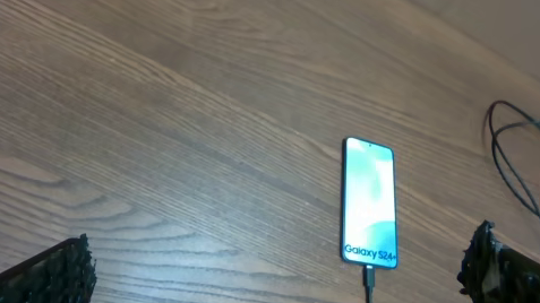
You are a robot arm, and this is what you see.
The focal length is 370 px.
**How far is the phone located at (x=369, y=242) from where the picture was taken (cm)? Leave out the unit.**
43.2

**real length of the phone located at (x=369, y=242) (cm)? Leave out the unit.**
15.3

